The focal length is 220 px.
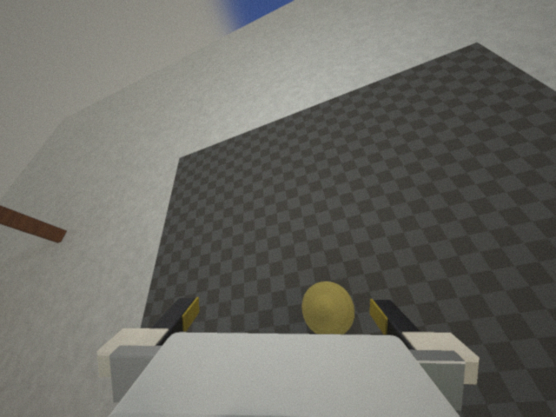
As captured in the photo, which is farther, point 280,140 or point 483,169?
point 280,140

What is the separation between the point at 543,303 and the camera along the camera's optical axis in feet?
0.51

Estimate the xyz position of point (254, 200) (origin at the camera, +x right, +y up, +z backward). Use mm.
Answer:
(-32, 11, -301)

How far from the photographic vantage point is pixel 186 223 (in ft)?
1.06

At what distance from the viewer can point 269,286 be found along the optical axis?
23.1 centimetres

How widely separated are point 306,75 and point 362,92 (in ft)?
6.52

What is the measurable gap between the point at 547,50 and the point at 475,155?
1.90 meters

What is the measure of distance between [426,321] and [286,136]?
289mm

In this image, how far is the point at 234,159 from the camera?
0.36 meters

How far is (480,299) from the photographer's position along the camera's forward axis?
16.8 centimetres

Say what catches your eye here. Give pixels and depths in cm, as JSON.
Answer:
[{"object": "ball", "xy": [327, 308], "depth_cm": 16.2}]

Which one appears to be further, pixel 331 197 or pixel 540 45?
pixel 540 45

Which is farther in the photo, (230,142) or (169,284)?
(230,142)

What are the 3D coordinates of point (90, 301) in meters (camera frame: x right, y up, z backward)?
(-1.281, -0.633, -1.482)

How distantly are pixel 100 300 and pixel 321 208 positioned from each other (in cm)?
183.5

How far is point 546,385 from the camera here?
5.37 inches

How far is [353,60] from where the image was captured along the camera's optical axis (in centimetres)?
187.5

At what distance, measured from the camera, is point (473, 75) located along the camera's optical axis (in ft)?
0.92
